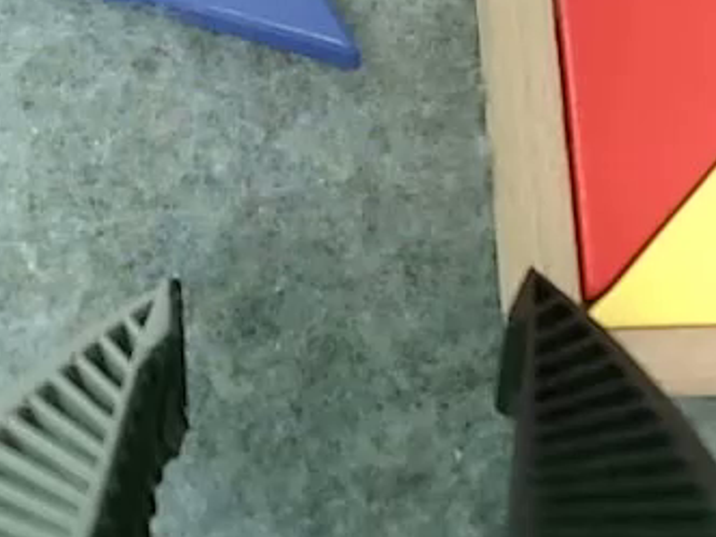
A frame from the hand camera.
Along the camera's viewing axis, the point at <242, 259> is 4.8 inches out.
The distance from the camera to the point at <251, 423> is 4.6 inches.
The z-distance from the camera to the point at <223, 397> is 4.7 inches.
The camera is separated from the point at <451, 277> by 4.8 inches.
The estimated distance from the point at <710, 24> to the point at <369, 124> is 1.8 inches.
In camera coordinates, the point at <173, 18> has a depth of 5.0 inches.
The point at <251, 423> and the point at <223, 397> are 0.2 inches apart.
